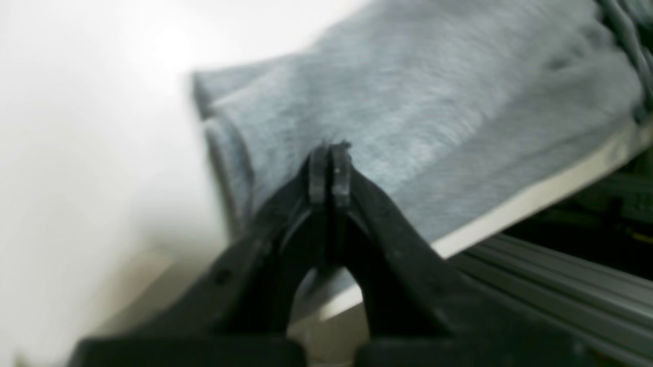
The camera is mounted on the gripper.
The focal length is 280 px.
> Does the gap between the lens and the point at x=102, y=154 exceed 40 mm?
yes
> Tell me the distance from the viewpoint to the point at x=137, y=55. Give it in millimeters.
93 mm
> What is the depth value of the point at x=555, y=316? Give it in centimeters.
28.5 cm
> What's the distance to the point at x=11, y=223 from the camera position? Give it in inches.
3.4 in
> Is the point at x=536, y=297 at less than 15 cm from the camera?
no
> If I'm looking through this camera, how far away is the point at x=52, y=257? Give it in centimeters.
9.1 cm
